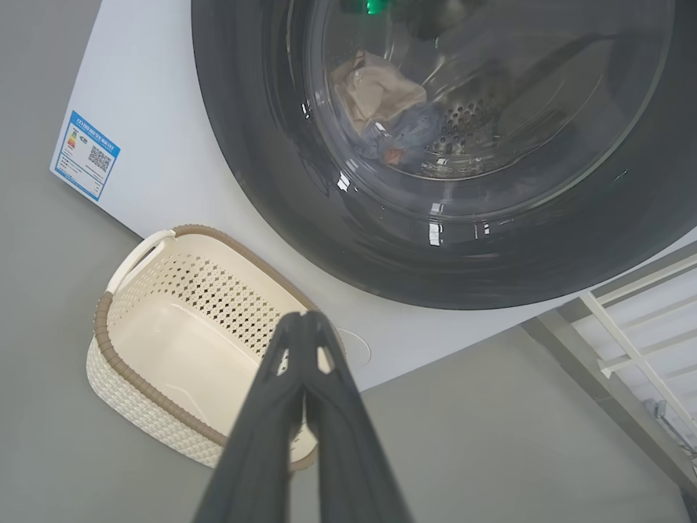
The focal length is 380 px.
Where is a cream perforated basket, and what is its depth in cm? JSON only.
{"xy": [197, 299], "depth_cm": 53.9}
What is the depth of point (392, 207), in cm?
40.8
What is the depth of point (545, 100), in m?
0.338
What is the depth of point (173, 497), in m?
0.396
